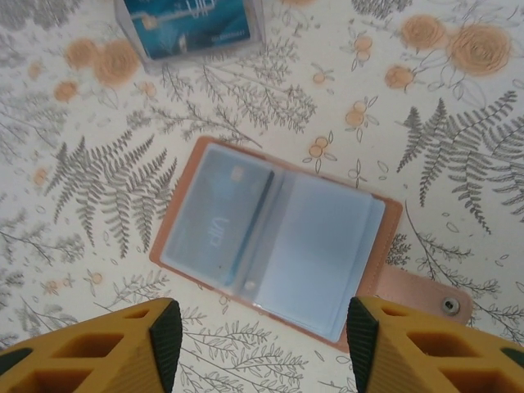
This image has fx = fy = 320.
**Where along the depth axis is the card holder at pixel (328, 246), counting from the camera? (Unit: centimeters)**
The card holder at pixel (328, 246) sits about 21.4 cm away.

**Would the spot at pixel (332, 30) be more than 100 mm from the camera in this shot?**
Yes

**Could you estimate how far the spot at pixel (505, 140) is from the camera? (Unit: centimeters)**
21.4 cm or so.

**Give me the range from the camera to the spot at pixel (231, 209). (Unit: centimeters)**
I'd estimate 23.1 cm.

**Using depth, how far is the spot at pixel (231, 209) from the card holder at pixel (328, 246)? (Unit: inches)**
approx 2.8 in

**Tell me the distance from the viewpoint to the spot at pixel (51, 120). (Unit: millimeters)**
Roughly 292 mm.

